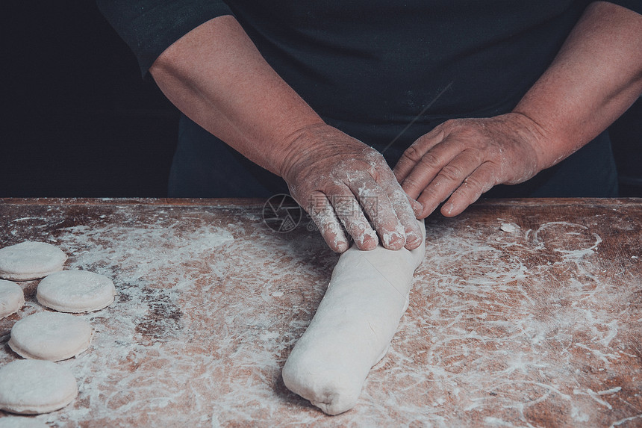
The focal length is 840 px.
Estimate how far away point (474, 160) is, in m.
0.927
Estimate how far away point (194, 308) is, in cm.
82.4
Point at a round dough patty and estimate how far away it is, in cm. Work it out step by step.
Position in the image: (50, 336)
Endpoints: (9, 339), (92, 334)
Apparent size = sqrt((92 - 9)^2 + (339 - 334)^2) = 83 px
Actual size ≈ 7.6 cm
Depth = focal length * actual size / apparent size = 840 * 7.6 / 83 = 76.9 cm
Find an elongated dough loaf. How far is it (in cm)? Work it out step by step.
Position in the image: (351, 326)
Endpoints: (310, 400), (422, 221)
Apparent size = sqrt((422 - 310)^2 + (400 - 221)^2) = 211 px
Actual size ≈ 19.1 cm
Depth = focal length * actual size / apparent size = 840 * 19.1 / 211 = 76.0 cm
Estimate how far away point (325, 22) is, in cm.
96.5
